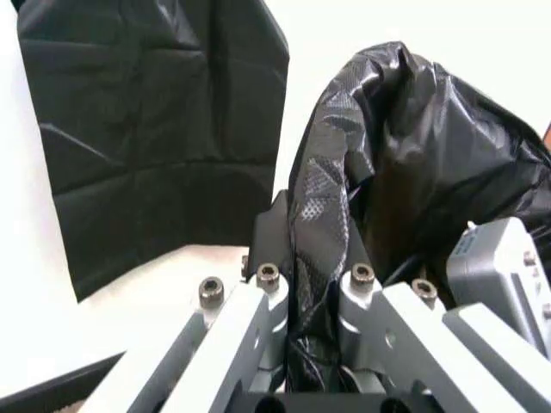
the spot at (83, 275) camera distance	35.8 cm
distance between the spot at (18, 176) and the spot at (106, 164)	9.9 cm
the spot at (83, 275) distance from the spot at (36, 308)	10.2 cm
camera depth of the spot at (106, 164)	33.6 cm
